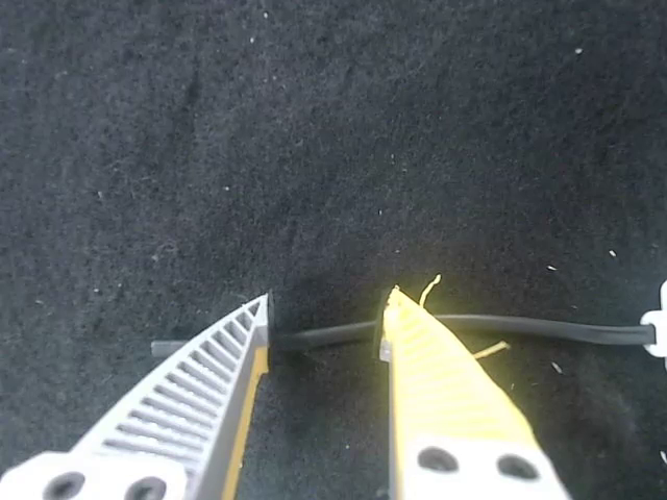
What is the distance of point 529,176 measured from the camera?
12.7 centimetres

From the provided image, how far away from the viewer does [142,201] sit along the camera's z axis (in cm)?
12.7

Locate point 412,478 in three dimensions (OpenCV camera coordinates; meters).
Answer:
(0.013, 0.033, 0.068)

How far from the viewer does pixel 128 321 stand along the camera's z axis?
0.415ft

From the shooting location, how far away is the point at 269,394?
12.8cm

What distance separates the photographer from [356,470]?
0.416 ft

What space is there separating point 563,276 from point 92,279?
0.411 ft

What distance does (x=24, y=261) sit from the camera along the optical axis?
127 millimetres

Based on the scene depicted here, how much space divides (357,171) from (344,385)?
0.189ft

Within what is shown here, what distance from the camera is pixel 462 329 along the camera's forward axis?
127 millimetres

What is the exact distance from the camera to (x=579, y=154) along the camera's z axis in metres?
0.13

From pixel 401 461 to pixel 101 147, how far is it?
107 millimetres

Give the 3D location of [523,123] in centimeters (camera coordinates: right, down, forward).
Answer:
(5.4, -3.2, 12.7)

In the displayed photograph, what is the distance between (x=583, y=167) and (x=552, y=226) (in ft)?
0.06

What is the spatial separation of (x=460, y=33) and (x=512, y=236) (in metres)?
0.06

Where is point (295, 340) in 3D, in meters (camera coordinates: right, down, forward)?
(-0.007, 0.026, 0.127)

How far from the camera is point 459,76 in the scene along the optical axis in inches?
5.03

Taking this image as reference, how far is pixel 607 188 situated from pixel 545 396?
0.190 feet
